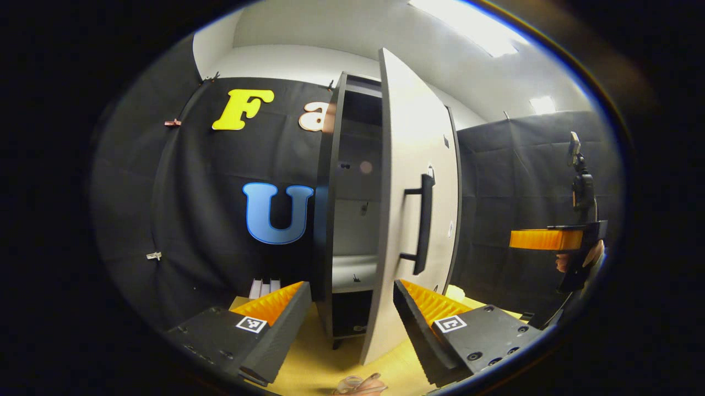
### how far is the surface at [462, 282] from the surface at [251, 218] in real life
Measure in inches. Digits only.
56.9

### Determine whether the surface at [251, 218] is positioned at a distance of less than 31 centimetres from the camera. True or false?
False

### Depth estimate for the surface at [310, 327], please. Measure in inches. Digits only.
20.9

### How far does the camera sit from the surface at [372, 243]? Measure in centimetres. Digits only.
70.0

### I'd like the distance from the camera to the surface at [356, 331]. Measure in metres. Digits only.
0.420

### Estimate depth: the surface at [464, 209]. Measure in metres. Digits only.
1.139

